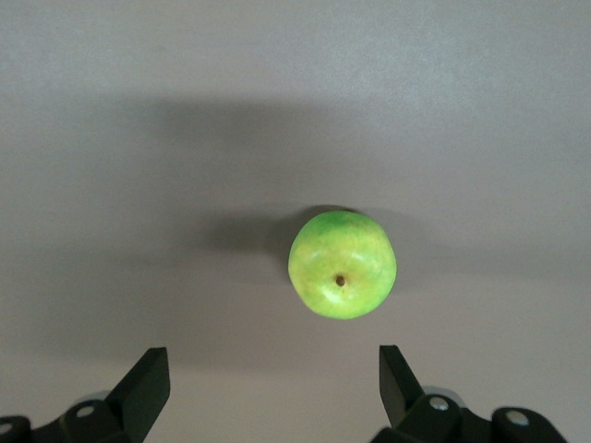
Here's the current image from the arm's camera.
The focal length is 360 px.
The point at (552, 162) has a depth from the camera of 276 mm.
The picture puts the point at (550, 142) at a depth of 271 mm.
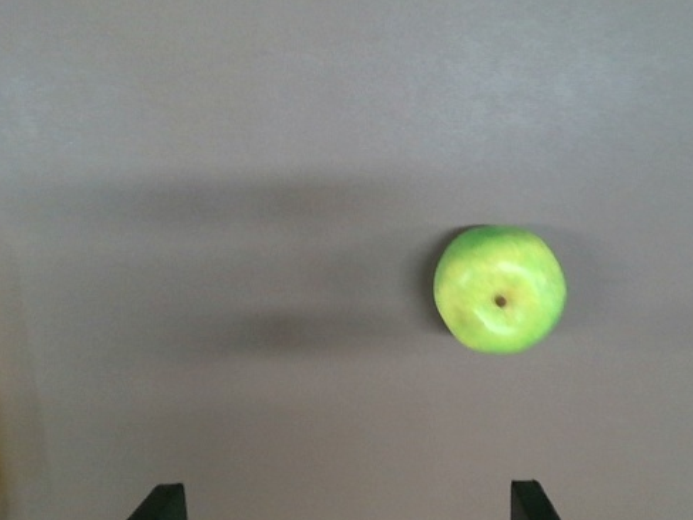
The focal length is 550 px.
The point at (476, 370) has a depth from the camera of 396 mm.
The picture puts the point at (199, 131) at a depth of 380 mm.
